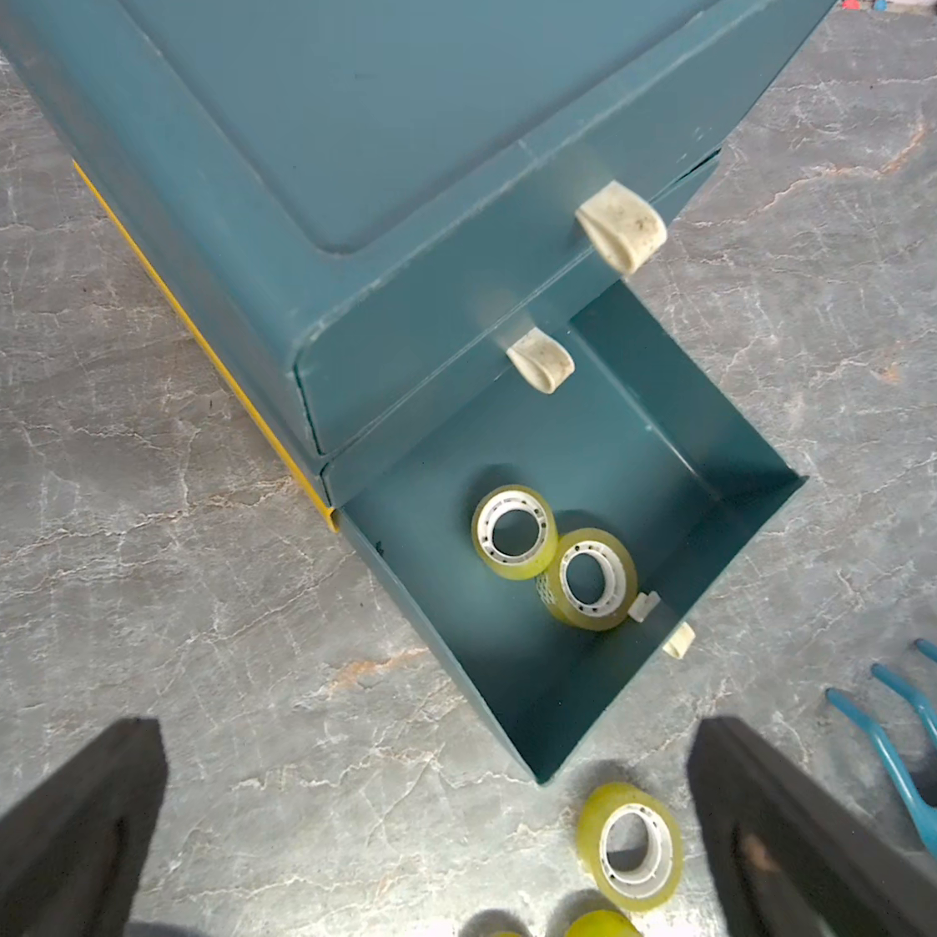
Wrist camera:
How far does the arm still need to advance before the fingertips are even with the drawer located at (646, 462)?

22.2 cm

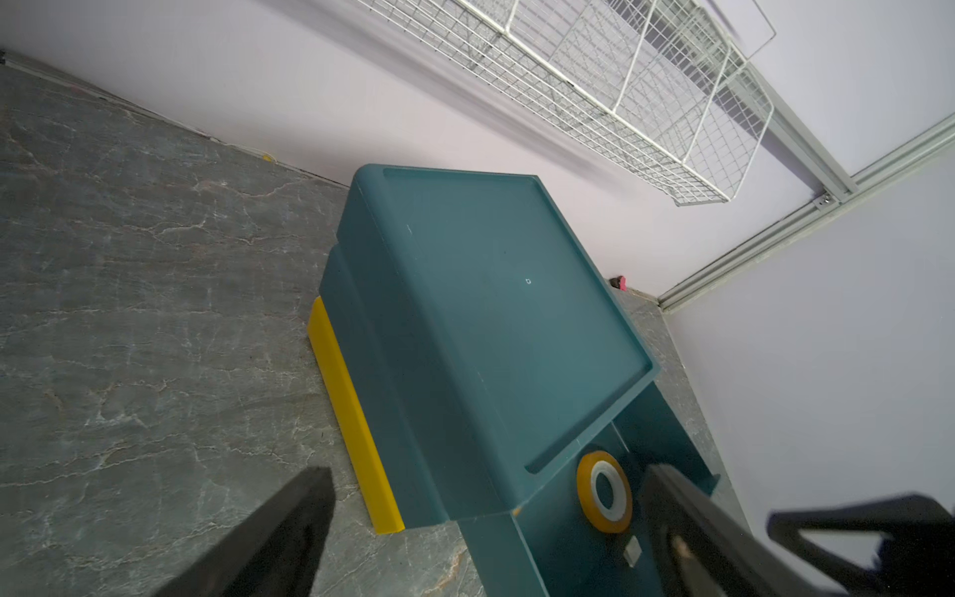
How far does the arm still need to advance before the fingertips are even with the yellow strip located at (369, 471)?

12.9 cm

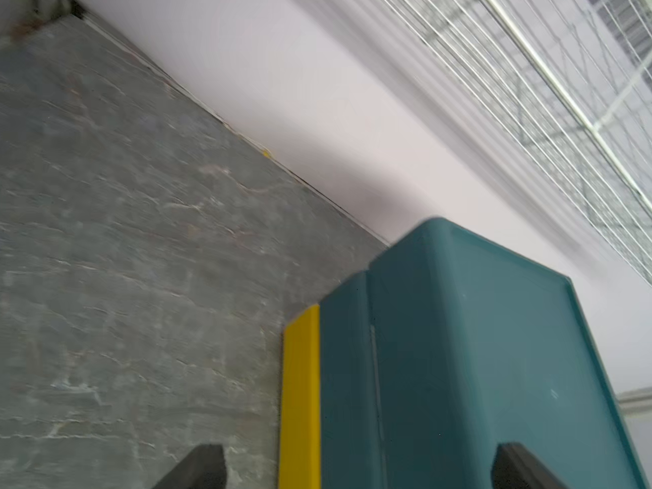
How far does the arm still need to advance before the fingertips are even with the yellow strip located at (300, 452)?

11.6 cm

